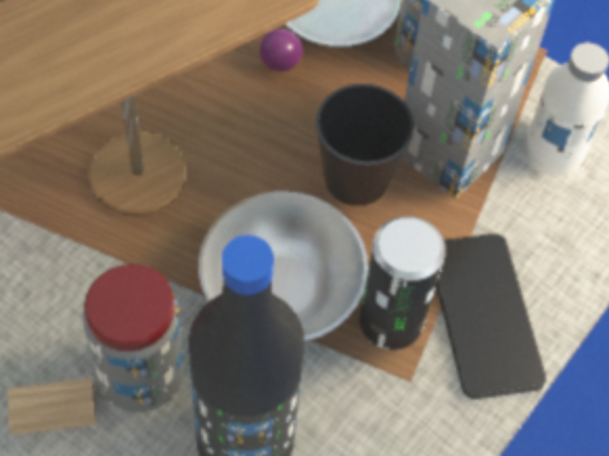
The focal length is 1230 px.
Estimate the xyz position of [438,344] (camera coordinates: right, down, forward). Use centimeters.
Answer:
(10.9, 9.5, 101.6)

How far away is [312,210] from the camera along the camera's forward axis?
1033mm

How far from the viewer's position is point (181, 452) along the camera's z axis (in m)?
0.961

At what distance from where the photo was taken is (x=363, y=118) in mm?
1063

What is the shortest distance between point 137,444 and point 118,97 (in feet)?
0.914

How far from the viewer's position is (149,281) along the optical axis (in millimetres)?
888

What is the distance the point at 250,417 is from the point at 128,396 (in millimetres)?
155

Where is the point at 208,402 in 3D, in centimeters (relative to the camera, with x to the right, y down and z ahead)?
(-6.4, 11.5, 82.3)

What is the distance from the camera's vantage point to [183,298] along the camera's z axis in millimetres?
1026

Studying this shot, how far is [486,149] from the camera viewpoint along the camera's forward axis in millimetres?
1055

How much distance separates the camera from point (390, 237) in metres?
0.908

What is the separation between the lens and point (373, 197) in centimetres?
106.4

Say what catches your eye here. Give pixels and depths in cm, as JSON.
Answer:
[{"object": "phone", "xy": [488, 318], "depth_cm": 101.9}, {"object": "jar", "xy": [134, 337], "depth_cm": 86.6}]
